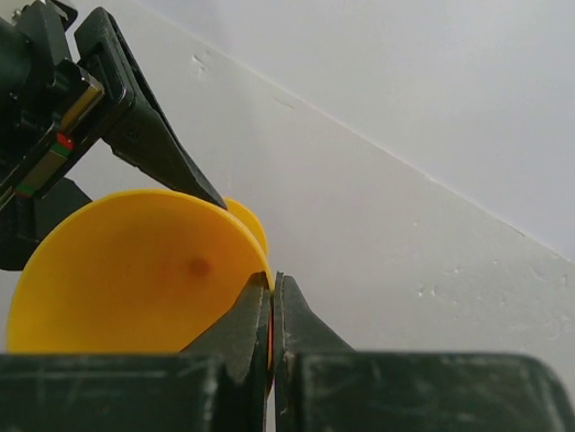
- The spot at pixel (52, 224) to the spot at pixel (378, 52), how far in cm?
- 44.7 cm
- Now find how far the spot at pixel (66, 388) is from the spot at pixel (189, 286). Give it in cm.
- 13.1 cm
- need distance the spot at pixel (274, 97) to the spot at pixel (351, 22)
Give it in cm.
- 13.1 cm
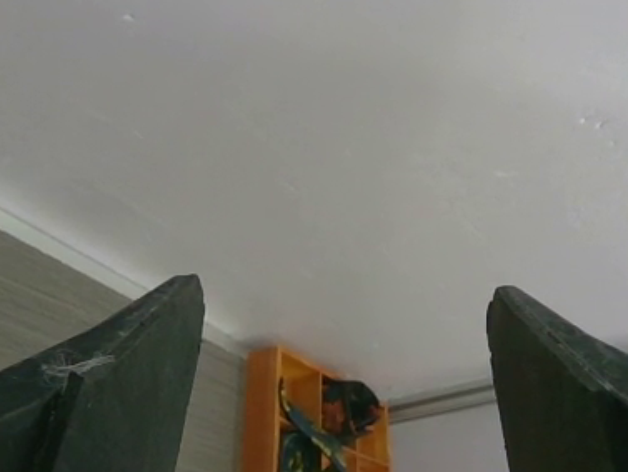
- The spot at pixel (520, 424) to the spot at pixel (45, 286), how far in cm?
- 54.5 cm
- Now find how far the spot at pixel (505, 190) is from the spot at pixel (137, 194). Give it in cm.
- 32.2 cm
- need distance the spot at pixel (155, 237) to the spot at pixel (119, 291)
Give it in cm.
- 7.7 cm
